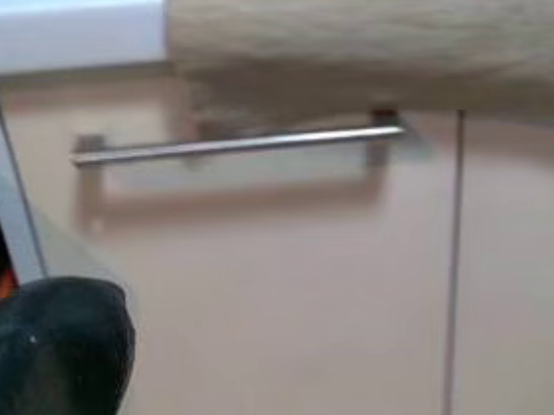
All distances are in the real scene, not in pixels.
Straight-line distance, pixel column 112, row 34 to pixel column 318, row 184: 16.0 cm.
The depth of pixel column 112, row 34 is 46.0 cm.
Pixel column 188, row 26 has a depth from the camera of 44.7 cm.
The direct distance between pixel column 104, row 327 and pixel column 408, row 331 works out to 51.8 cm.
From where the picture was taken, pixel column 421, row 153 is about 51.7 cm away.
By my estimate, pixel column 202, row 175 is 51.8 cm from the camera.
